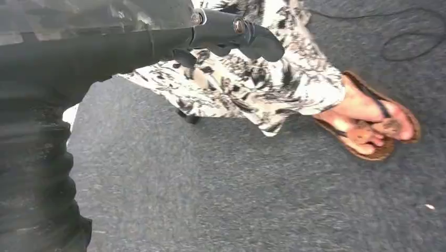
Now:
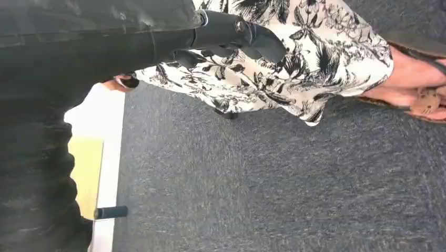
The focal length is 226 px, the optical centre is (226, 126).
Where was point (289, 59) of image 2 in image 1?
[256, 70]
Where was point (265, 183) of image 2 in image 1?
[216, 190]
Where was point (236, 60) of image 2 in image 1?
[207, 62]
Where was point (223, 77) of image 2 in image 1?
[191, 77]
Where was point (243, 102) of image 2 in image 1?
[207, 106]
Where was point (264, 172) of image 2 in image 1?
[217, 179]
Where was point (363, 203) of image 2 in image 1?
[301, 217]
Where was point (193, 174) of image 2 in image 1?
[145, 173]
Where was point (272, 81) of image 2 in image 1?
[238, 88]
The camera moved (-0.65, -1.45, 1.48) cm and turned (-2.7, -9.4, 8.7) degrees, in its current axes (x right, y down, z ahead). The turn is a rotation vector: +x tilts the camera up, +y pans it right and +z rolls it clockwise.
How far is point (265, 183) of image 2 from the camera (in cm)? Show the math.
In image 1: (216, 190)
Lens distortion: small
Corrected for the turn = (216, 190) rotated by (2.7, 9.4, -8.7) degrees = (262, 177)
Disparity in y = 177 − 183 = -6 px, too small to triangulate
Estimated depth ≈ 70.3 cm
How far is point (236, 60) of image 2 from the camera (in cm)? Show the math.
In image 1: (207, 62)
Lens distortion: small
Corrected for the turn = (207, 62) rotated by (2.7, 9.4, -8.7) degrees = (234, 51)
Disparity in y = 51 − 60 = -9 px, too small to triangulate
Estimated depth ≈ 33.8 cm
